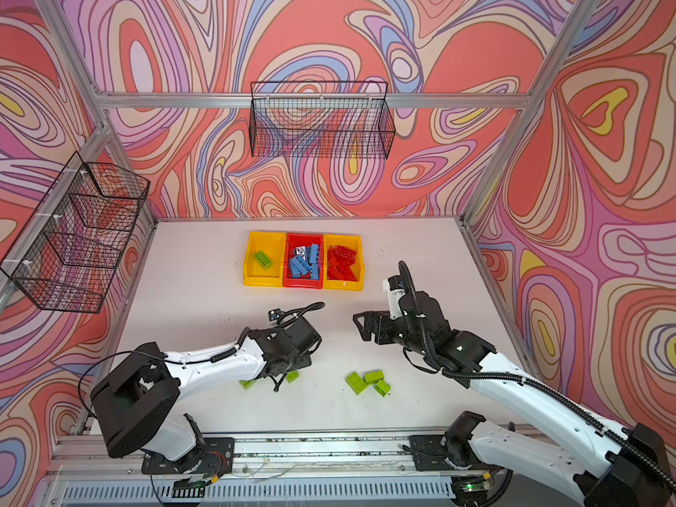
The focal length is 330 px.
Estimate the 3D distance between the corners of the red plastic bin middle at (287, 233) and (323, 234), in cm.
11.9
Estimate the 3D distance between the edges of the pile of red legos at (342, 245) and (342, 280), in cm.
11.8
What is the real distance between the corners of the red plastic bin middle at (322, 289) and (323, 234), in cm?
18.7
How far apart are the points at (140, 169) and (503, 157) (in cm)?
119.9
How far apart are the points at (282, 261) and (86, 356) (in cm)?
59.1
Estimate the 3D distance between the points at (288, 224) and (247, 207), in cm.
16.8
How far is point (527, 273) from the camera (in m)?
0.966
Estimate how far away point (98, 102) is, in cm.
91.1
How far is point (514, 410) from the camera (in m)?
0.502
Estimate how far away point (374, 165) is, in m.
1.134
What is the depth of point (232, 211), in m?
1.263
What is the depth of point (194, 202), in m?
1.227
